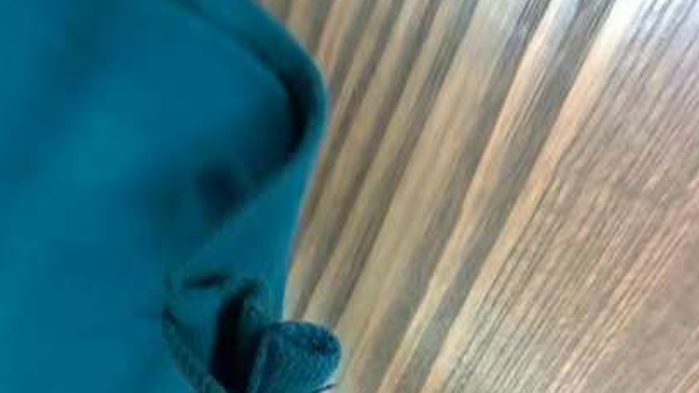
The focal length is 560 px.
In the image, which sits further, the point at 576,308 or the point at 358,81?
the point at 576,308

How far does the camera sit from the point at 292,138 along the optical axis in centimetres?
14.3

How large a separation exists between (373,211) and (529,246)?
0.048 metres

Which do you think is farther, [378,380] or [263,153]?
[378,380]

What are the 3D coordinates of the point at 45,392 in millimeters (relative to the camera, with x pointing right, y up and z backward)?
(-91, -58, -153)

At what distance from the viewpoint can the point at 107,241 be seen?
0.148 m

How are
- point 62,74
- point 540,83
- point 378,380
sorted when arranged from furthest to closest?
1. point 378,380
2. point 540,83
3. point 62,74

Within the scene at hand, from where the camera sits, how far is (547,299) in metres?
0.175

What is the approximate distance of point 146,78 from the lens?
0.133 metres

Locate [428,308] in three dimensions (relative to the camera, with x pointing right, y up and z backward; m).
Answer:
(0.023, -0.034, -0.169)

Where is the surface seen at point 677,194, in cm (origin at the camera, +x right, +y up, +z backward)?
(9.2, 0.0, -17.1)

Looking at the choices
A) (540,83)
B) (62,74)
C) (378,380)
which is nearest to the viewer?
(62,74)

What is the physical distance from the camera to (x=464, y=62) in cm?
14.4

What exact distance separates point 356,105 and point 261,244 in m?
0.044

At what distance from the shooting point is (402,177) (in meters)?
0.152

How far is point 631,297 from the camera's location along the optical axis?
0.181 metres

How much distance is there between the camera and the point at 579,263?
6.80 inches

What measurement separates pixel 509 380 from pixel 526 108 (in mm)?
89

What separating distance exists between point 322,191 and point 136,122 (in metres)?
0.051

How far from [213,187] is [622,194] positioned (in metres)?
0.114

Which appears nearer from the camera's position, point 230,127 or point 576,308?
point 230,127

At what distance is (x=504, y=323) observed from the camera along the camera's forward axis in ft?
0.577

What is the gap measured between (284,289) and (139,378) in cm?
5.0
